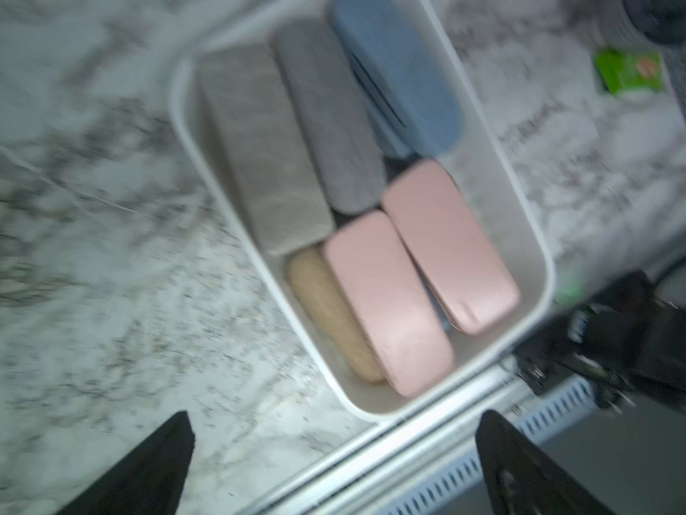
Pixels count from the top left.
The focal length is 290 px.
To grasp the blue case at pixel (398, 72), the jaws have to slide right.
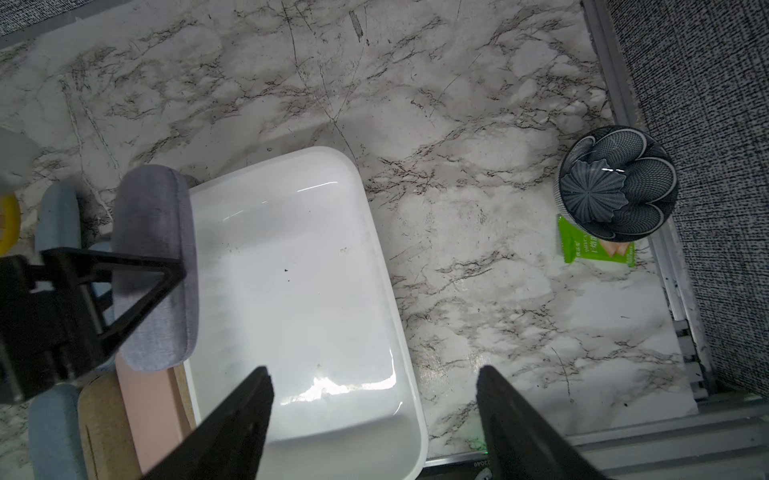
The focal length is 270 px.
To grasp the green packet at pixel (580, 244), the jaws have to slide right.
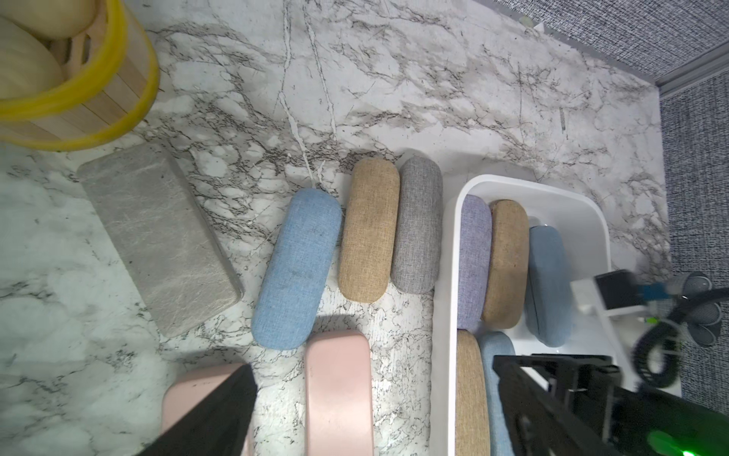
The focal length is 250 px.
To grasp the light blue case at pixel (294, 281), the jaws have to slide left.
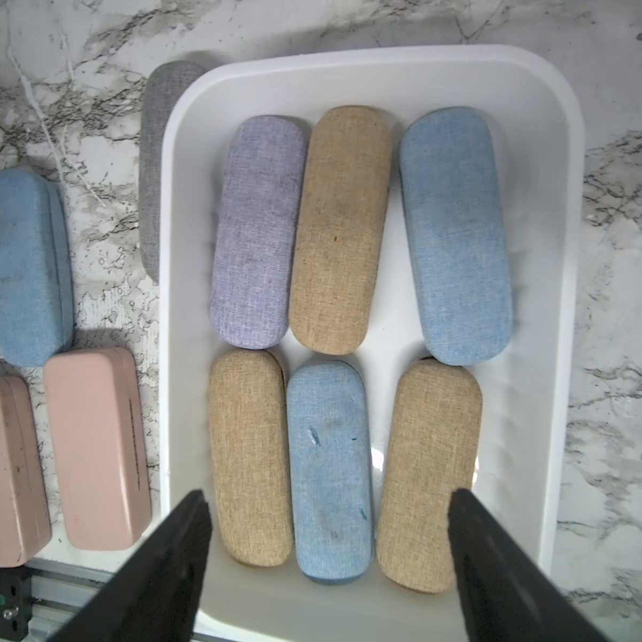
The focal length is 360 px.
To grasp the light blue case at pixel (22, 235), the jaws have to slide left.
